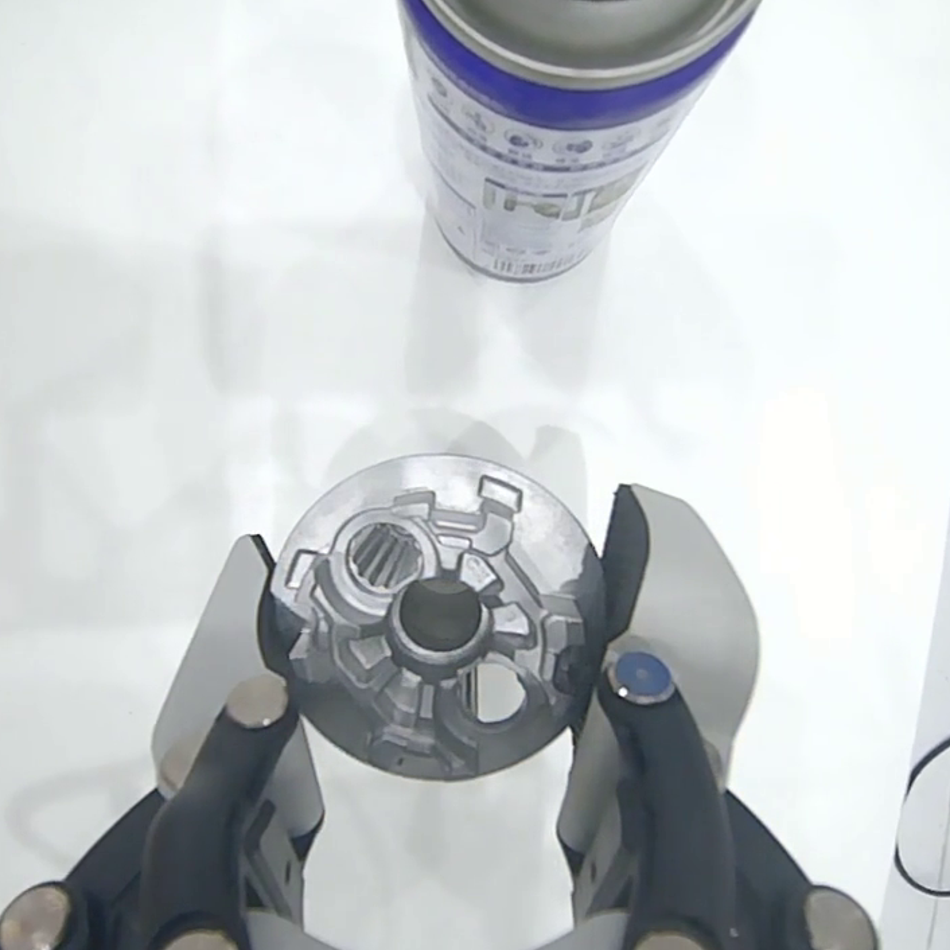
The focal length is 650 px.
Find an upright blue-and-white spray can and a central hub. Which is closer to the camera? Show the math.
Upright blue-and-white spray can: pixel (567, 67), depth ≈ 6.8 cm
Central hub: pixel (432, 639), depth ≈ 10.1 cm
Compare the depths: 6.8 < 10.1
Closer to the camera: upright blue-and-white spray can
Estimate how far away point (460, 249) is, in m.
0.150
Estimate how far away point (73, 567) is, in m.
0.172
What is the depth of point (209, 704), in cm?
9.0
